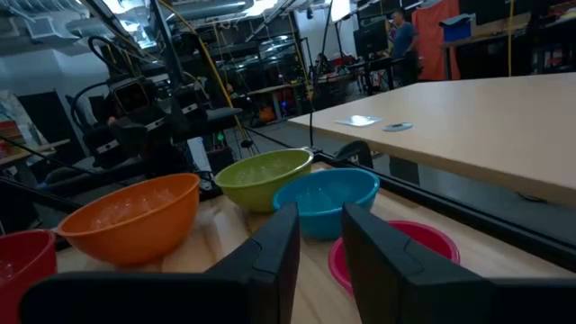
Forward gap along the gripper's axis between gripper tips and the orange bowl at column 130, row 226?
9.5 inches.

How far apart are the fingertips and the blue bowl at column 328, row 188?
14.8 inches.

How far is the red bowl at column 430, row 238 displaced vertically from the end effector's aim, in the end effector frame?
Down 4.7 inches.

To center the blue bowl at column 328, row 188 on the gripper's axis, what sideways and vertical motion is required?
Right 2.0 inches; down 6.0 inches.

